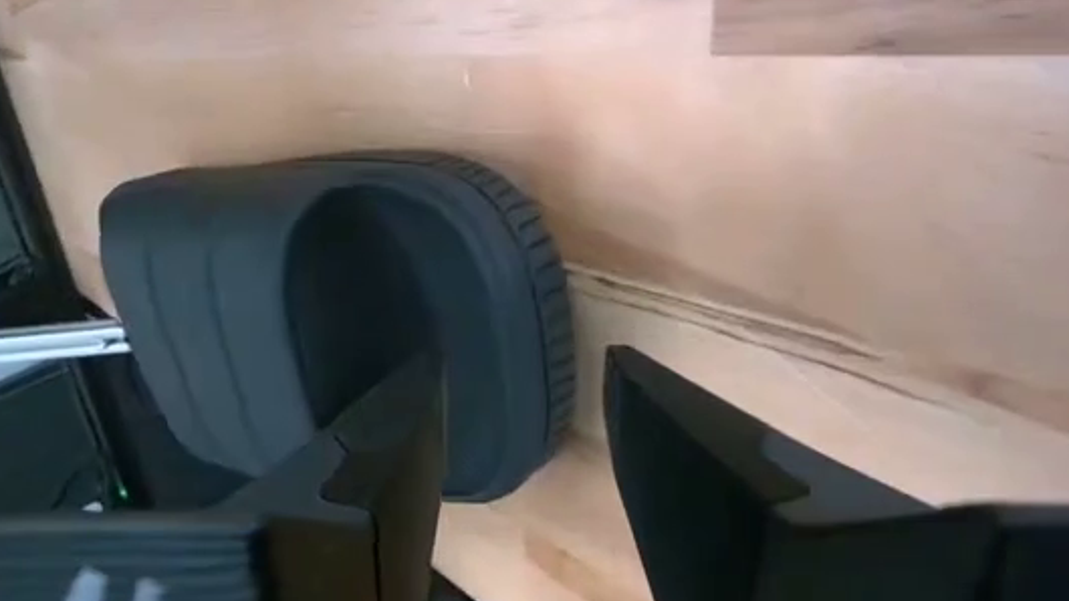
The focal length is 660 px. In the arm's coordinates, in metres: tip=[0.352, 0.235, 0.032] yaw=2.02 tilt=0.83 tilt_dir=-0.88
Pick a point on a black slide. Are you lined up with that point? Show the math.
Black slide: pixel (303, 269)
Where the gripper would land, going straight down: (660, 290)
Offset right in the image ≈ -0.058 m
Offset up in the image ≈ -0.001 m
Image right, in the arm's axes = (cos(yaw), sin(yaw)) = (cos(2.02), sin(2.02)) = (-0.434, 0.901)
Image up, in the arm's axes = (-sin(yaw), cos(yaw)) = (-0.901, -0.434)
Move = offset right × image right + offset up × image up = -0.058 × (-0.434, 0.901) + (-0.001) × (-0.901, -0.434) = (0.026, -0.052) m
Target = tip + move = (0.352, 0.235) + (0.026, -0.052) = (0.378, 0.183) m
Length of the move = √(0.026² + (-0.052)²) = 0.058 m
Lined up (within 0.02 m)? 0.058 ≥ 0.02, so no
